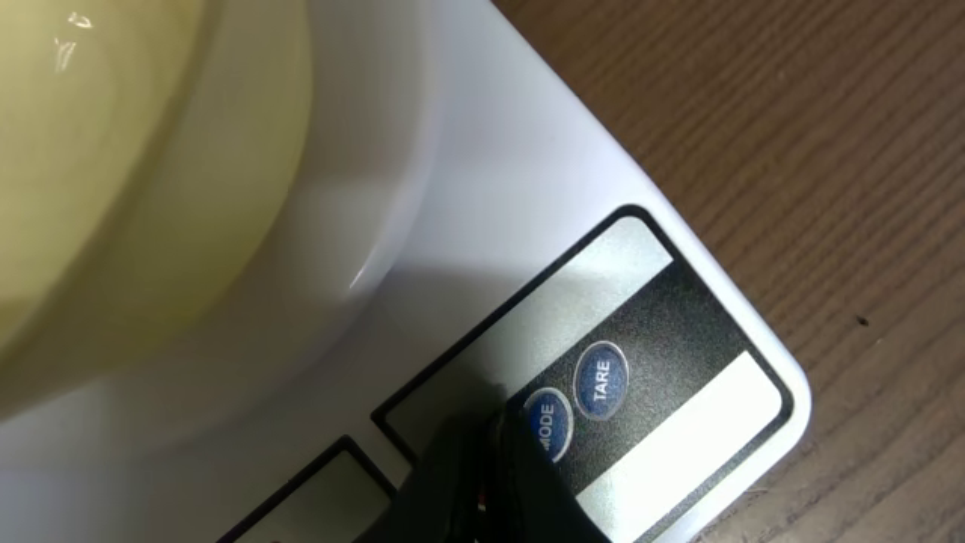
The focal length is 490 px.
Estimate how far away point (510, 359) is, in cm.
9.6
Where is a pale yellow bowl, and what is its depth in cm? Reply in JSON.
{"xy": [156, 88], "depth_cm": 7.9}
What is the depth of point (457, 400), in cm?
9.5
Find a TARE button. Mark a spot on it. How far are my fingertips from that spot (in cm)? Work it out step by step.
Where the fingertips would meet: pixel (481, 444), depth ≈ 9.5 cm
TARE button: pixel (600, 379), depth ≈ 9.7 cm
Forward = object depth - fingertip depth = 9.7 - 9.5 = 0.2 cm
Right of the fingertips ≈ 2.4 cm
Down from the fingertips ≈ -1.2 cm
Straight-line distance = sqrt(forward^2 + right^2 + down^2) = sqrt(0.2^2 + 2.4^2 + (-1.2)^2) = 2.7 cm
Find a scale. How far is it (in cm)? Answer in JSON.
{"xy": [554, 306], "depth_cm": 9.7}
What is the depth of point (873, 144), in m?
0.120
